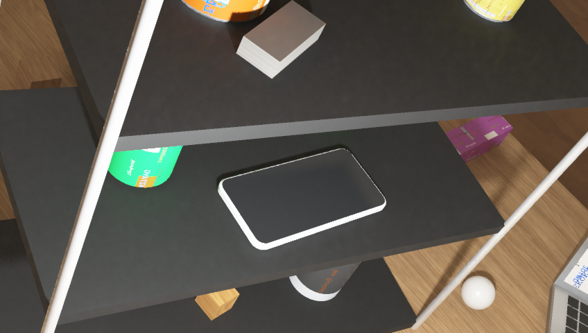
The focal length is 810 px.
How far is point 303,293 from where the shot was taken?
3.065 ft

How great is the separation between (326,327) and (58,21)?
528mm

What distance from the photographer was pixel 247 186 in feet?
2.39

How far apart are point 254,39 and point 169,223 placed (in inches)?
8.32

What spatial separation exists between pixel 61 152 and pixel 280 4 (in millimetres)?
232

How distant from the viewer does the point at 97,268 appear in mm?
625

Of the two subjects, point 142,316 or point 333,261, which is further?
point 142,316

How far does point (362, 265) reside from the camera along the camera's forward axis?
100.0 centimetres

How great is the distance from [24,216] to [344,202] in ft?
0.95

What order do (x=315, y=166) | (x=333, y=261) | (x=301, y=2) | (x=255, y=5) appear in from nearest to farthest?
(x=255, y=5)
(x=301, y=2)
(x=333, y=261)
(x=315, y=166)

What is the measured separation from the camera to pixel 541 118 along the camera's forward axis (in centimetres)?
268.4

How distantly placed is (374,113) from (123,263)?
0.23 meters

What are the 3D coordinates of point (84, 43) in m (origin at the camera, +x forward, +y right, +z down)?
(0.494, -0.127, -0.075)

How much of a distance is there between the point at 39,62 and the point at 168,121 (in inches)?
22.34

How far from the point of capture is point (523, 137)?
2571mm

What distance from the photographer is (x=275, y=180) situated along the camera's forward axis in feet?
2.45

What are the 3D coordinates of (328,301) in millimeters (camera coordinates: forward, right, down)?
(944, 40, 157)

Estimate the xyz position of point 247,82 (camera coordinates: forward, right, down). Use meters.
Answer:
(0.527, -0.030, -0.055)

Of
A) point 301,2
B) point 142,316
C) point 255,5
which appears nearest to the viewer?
point 255,5

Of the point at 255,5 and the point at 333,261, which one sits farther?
the point at 333,261

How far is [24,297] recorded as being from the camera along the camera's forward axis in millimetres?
804

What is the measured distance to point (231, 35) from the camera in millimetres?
553

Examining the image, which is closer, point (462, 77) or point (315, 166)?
point (462, 77)
